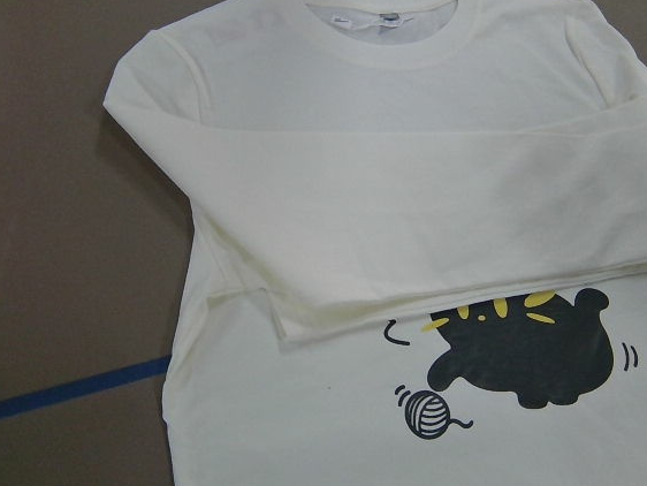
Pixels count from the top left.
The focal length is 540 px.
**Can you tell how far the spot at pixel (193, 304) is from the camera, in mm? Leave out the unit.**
349

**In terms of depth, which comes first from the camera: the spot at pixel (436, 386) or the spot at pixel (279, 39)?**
spot at pixel (436, 386)

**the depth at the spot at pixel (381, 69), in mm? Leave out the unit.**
454

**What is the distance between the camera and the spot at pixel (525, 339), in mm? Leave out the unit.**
387

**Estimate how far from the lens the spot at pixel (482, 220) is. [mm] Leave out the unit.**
416

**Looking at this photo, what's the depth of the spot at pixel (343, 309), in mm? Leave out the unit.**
366

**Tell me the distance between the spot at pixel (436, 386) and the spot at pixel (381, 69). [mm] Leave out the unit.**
263

